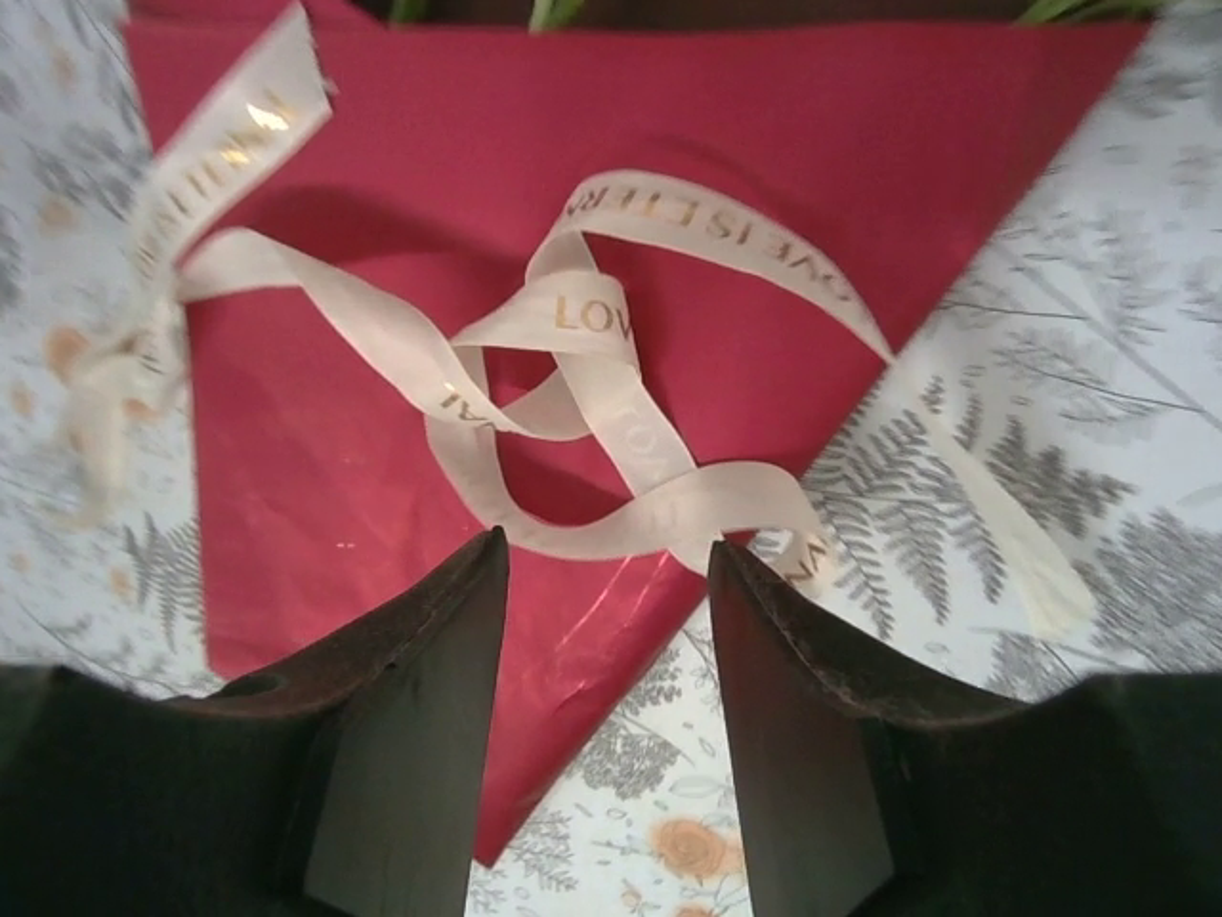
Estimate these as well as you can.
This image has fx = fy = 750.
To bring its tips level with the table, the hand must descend 0.123m.
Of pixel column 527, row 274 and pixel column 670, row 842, pixel column 527, row 274 is higher.
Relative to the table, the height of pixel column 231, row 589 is 0.047m.
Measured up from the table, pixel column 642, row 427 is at 0.036m.
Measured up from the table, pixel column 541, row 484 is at 0.035m.
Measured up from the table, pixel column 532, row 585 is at 0.033m.
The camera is 0.253m above the table.
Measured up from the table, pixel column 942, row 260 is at 0.028m.
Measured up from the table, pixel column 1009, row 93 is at 0.041m.
